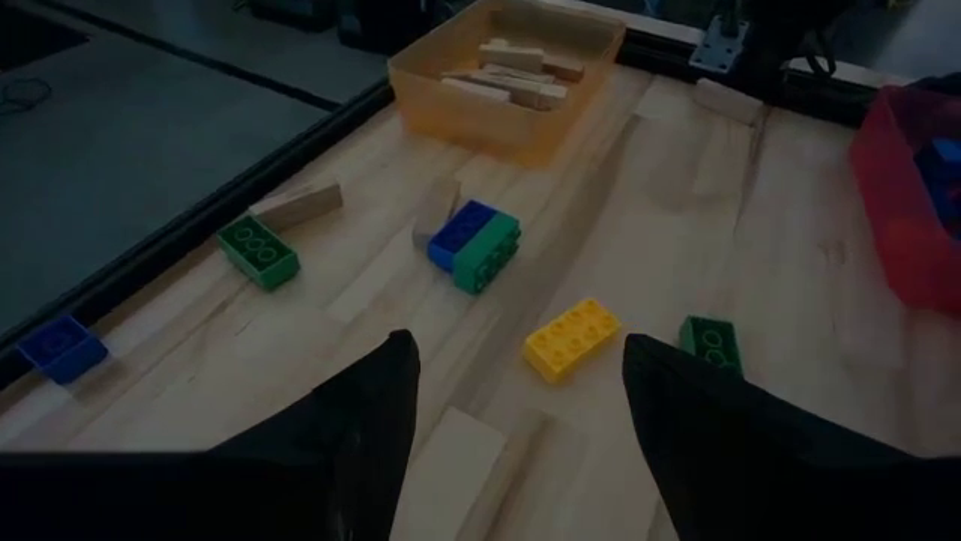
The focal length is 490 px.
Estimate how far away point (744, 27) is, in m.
0.676
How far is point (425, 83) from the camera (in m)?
0.468
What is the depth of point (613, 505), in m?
0.276
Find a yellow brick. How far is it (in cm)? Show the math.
Position in the image: (559, 346)
Endpoints: (554, 320), (586, 356)
Apparent size = √((586 − 554)² + (356 − 320)²) = 48 px
Actual size ≈ 3.2 cm
Depth = focal length × actual size ÷ apparent size = 490 × 3.2 ÷ 48 = 32.7 cm
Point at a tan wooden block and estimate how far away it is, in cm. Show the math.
Position in the image: (302, 203)
Endpoints: (259, 220), (340, 188)
Apparent size = √((340 − 259)² + (220 − 188)²) = 87 px
Actual size ≈ 7.1 cm
Depth = focal length × actual size ÷ apparent size = 490 × 7.1 ÷ 87 = 40.0 cm
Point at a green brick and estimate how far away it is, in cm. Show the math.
Position in the image: (262, 256)
Endpoints: (240, 269), (274, 235)
Apparent size = √((274 − 240)² + (269 − 235)²) = 48 px
Actual size ≈ 3.6 cm
Depth = focal length × actual size ÷ apparent size = 490 × 3.6 ÷ 48 = 36.8 cm
